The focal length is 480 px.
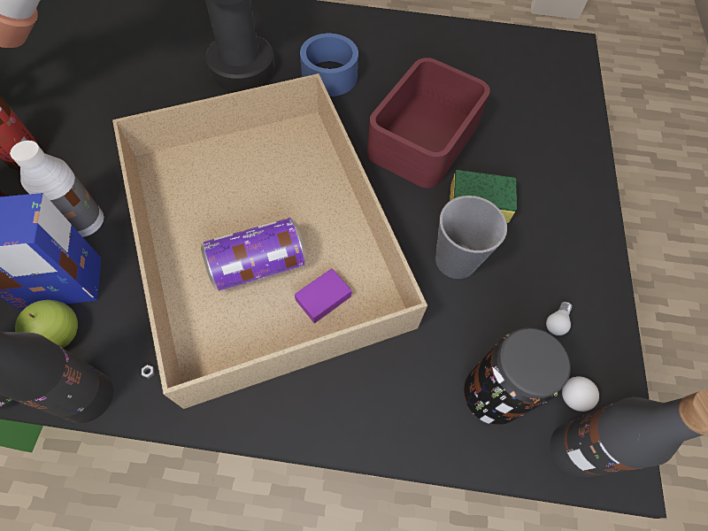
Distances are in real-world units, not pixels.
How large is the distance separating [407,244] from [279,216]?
0.187m

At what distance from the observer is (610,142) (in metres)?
0.784

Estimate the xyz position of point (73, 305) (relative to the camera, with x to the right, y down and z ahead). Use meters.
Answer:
(-0.360, 0.052, 0.621)

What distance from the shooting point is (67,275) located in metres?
0.561

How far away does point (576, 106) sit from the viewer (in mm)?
819

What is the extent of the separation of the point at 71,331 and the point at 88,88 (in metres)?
0.447

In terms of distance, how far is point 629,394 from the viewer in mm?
593

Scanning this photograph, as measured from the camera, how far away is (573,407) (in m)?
0.564

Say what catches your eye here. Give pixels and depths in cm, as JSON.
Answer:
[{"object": "bin", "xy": [426, 121], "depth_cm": 78.7}, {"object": "block", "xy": [323, 296], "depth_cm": 61.3}, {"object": "box", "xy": [43, 255], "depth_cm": 51.7}, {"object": "bottle", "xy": [628, 434], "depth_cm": 42.1}]

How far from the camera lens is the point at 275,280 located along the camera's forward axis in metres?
0.645

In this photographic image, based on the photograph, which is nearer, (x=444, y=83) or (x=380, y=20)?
(x=444, y=83)

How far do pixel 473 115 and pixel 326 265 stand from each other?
12.08 inches

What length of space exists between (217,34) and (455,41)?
0.424m

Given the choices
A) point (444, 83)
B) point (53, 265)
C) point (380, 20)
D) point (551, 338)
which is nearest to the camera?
point (551, 338)

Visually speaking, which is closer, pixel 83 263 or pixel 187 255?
pixel 83 263

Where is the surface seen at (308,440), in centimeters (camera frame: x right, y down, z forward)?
(-5.2, 20.1, 55.5)

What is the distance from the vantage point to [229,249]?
23.20 inches

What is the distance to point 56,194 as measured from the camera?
0.588m
